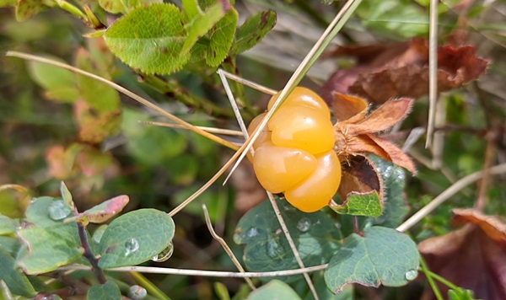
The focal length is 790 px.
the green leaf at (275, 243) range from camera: 11.3 cm
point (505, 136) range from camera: 14.2 cm
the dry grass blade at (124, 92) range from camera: 11.6 cm
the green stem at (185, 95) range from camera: 12.7 cm
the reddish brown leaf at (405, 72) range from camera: 12.6 cm
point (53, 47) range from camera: 15.9 cm
